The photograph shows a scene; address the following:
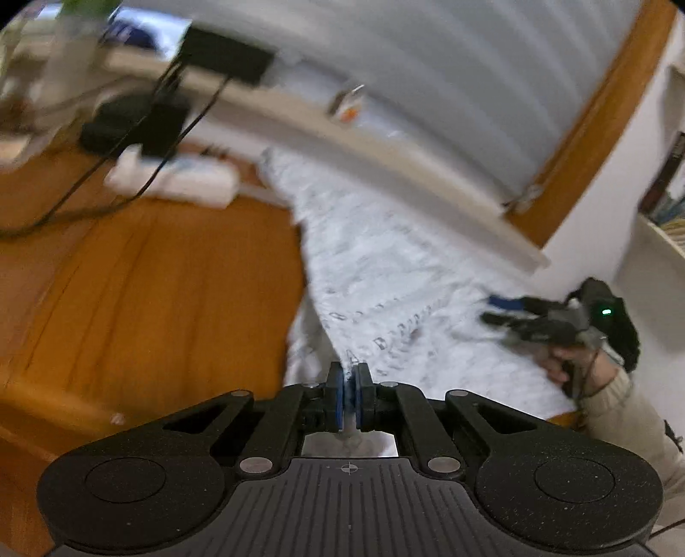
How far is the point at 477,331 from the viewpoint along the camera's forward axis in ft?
1.243

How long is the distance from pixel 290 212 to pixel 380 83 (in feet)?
0.996

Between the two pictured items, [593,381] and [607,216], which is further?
[607,216]

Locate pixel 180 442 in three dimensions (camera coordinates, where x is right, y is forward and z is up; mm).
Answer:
(-39, 62, -36)

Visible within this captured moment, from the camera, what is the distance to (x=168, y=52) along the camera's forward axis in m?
0.295

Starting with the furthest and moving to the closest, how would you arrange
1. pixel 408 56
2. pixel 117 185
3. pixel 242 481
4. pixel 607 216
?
pixel 607 216, pixel 408 56, pixel 117 185, pixel 242 481

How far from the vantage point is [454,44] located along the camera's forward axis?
0.426 metres

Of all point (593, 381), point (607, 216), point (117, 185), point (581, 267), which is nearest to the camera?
point (117, 185)

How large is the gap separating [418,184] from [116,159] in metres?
0.429

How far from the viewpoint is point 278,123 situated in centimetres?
42.1

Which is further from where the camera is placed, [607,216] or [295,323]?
[607,216]

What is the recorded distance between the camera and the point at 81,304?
0.144 m

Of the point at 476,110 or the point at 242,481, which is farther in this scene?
the point at 476,110

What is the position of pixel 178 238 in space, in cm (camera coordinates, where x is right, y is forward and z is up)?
(-13.6, 23.1, 4.1)

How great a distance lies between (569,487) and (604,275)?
4.010 feet

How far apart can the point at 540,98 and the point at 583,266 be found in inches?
22.15

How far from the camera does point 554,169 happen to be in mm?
612

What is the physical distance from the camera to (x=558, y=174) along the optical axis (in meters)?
0.606

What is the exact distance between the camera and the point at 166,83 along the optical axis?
0.664ft

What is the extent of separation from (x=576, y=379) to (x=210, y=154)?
61.5 centimetres

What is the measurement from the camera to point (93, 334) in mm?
139

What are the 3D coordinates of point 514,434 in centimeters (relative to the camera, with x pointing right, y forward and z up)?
(4.0, 6.5, -3.5)

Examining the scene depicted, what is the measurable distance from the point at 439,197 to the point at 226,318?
42.9 cm
